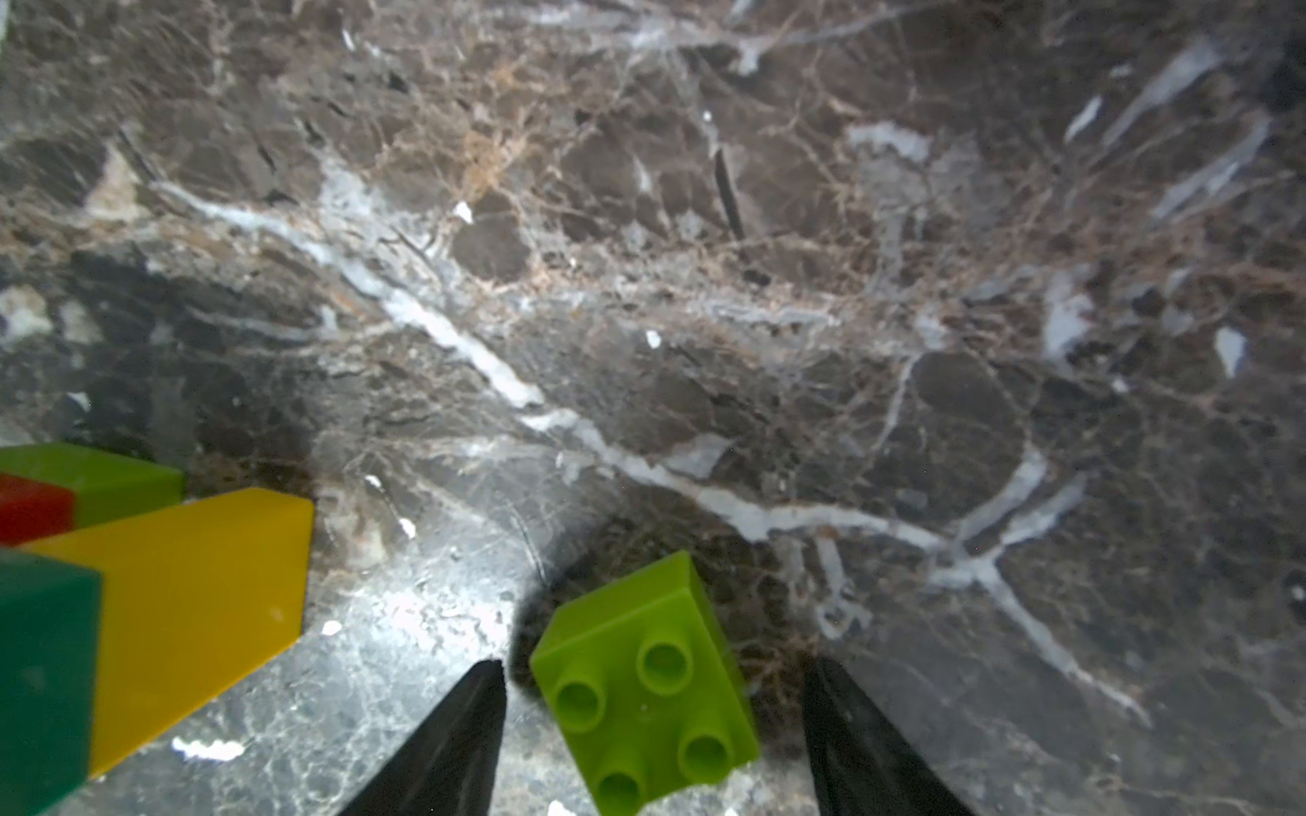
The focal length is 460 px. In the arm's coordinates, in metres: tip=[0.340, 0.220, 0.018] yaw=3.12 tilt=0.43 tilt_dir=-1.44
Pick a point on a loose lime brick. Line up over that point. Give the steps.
Loose lime brick: at (643, 693)
Spot straight below the gripper: (648, 680)
Error right in the image ~ 0.000 m
Error up in the image ~ 0.008 m, ignoring height (the point only appears below the landing spot because of the viewpoint)
Image right, in the arm's axes = (cos(yaw), sin(yaw)) = (cos(3.12), sin(3.12)) = (-1.000, 0.022)
Image up, in the arm's axes = (-sin(yaw), cos(yaw)) = (-0.022, -1.000)
Move = error right * image right + error up * image up = 0.000 * (-1.000, 0.022) + 0.008 * (-0.022, -1.000) = (0.000, -0.008) m
Goal = tip + move = (0.340, 0.220) + (0.000, -0.008) = (0.340, 0.212) m
Length of the move = sqrt(0.000**2 + (-0.008)**2) = 0.008 m
Lined up before the move (within 0.02 m)? 0.008 < 0.02, so yes
